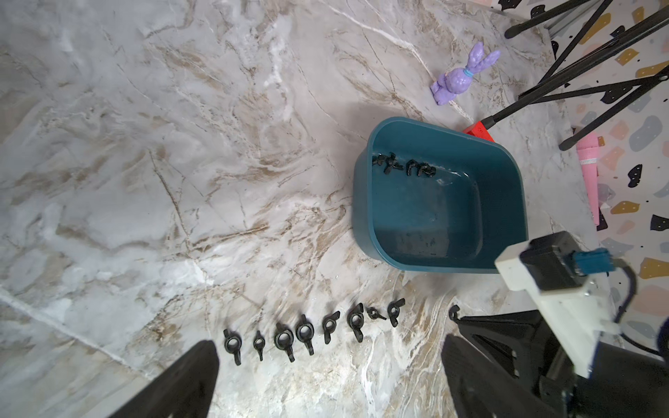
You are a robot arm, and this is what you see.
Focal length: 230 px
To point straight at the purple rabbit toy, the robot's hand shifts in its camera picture up.
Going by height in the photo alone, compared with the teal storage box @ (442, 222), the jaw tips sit lower.
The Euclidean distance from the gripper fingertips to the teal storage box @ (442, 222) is 304 millimetres.
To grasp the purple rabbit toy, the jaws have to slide right.
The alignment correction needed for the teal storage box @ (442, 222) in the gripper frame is 166 millimetres to the right and 75 millimetres down.
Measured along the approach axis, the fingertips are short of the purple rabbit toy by 328 millimetres.
